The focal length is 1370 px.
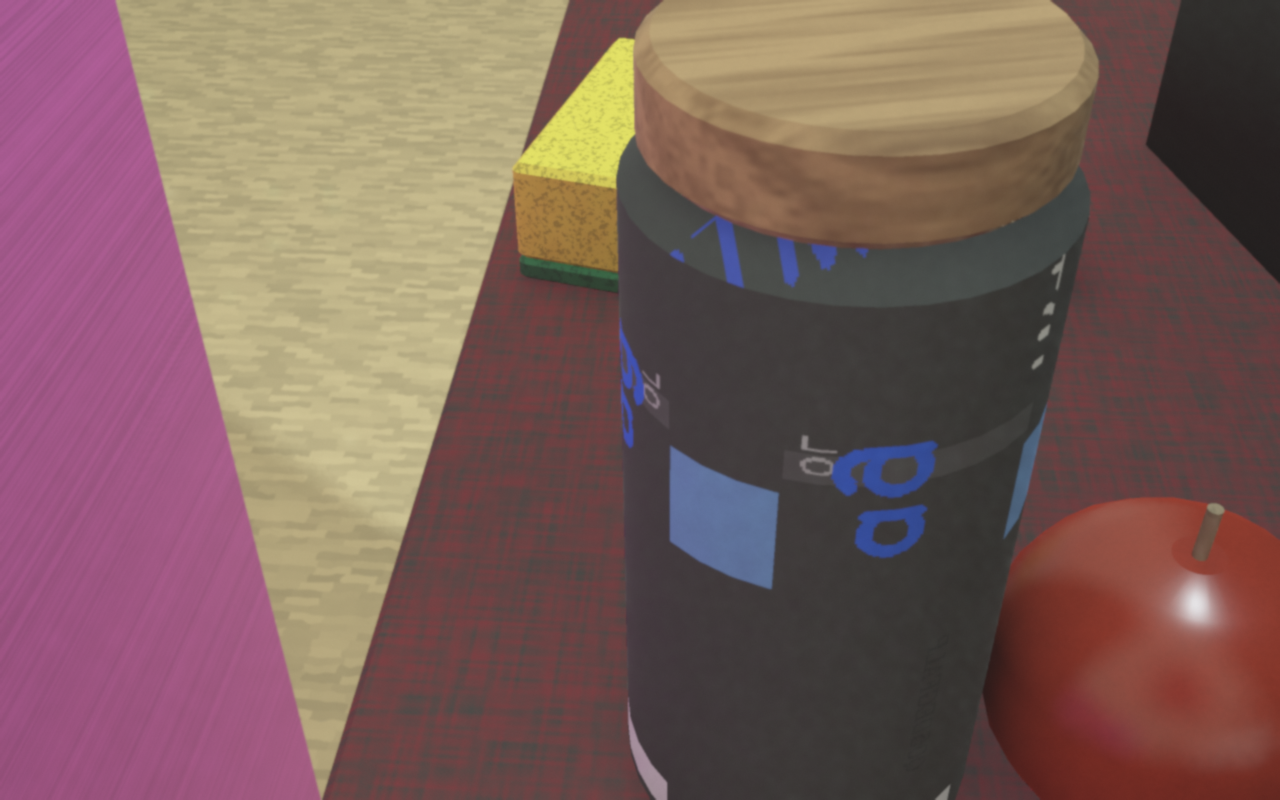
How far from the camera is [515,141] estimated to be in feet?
7.444

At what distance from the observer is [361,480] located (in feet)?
5.300

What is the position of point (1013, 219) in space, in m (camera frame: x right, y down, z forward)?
(0.043, -0.021, 0.158)

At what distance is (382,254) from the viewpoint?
2.001 metres

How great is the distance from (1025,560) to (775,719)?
0.058 meters

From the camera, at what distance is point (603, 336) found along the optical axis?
0.361 metres

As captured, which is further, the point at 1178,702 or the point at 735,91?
the point at 1178,702

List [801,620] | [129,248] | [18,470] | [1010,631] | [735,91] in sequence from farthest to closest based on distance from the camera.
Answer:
[129,248]
[18,470]
[1010,631]
[801,620]
[735,91]

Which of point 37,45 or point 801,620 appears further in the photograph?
point 37,45

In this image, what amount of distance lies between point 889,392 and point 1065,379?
0.196 m

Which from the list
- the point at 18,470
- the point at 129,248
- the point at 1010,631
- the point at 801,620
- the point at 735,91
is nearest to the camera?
the point at 735,91

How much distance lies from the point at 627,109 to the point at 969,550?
0.744ft

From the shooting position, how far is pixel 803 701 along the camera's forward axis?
0.659ft

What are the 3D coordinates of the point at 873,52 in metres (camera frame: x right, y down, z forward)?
(0.028, -0.041, 0.163)

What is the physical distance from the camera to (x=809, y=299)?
158 mm

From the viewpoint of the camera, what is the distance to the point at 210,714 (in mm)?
727

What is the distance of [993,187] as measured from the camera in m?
0.153

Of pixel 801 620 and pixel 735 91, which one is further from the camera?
pixel 801 620

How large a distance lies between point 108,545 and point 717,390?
0.495 m

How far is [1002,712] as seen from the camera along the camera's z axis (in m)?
0.229

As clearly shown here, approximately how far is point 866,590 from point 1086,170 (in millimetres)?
282

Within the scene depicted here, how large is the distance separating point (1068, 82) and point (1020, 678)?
0.347 feet

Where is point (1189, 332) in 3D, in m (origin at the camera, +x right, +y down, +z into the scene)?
(0.144, -0.018, 0.360)
